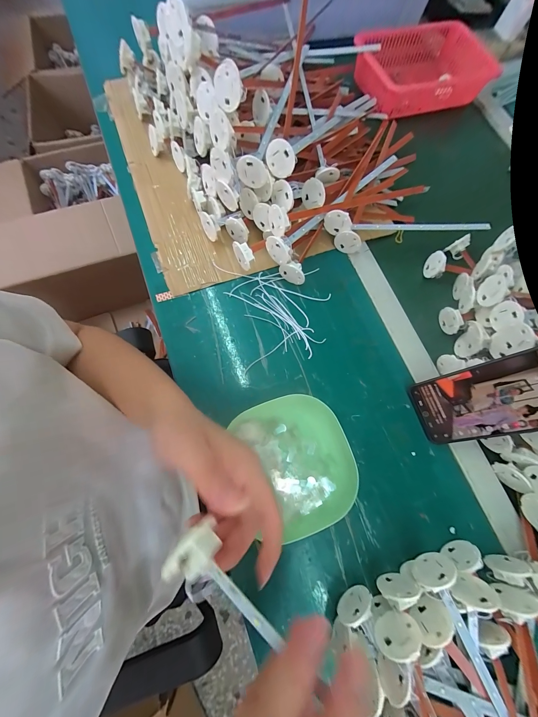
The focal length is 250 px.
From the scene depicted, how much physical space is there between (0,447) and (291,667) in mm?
206

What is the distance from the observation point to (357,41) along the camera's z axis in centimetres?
46.1

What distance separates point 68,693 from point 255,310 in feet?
1.178

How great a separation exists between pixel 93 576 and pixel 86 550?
2.0 cm

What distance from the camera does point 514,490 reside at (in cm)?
31.2

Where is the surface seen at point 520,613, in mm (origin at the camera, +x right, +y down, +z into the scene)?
(233, 236, 236)

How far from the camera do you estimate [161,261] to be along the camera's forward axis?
373 mm

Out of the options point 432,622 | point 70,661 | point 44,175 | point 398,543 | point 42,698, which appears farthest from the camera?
point 44,175

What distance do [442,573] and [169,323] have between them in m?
0.403

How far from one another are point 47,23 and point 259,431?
5.766ft

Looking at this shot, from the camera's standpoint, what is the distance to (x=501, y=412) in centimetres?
26.9

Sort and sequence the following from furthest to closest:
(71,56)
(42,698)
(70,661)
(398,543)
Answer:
(71,56) > (398,543) > (70,661) > (42,698)

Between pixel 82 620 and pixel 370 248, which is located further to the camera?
pixel 370 248

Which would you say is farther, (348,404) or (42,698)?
(348,404)

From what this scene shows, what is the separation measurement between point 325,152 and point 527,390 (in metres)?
0.429

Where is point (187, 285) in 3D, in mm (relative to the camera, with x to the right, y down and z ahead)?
(-116, -105, 364)

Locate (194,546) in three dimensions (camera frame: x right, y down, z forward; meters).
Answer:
(-0.043, 0.109, 0.148)

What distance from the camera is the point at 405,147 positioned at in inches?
18.00

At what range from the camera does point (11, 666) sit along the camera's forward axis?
13.4cm

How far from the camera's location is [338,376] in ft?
1.122

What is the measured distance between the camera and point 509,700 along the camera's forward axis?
24.7 cm

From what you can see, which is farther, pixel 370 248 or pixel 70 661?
pixel 370 248

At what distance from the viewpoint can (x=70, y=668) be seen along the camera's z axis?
0.165 meters
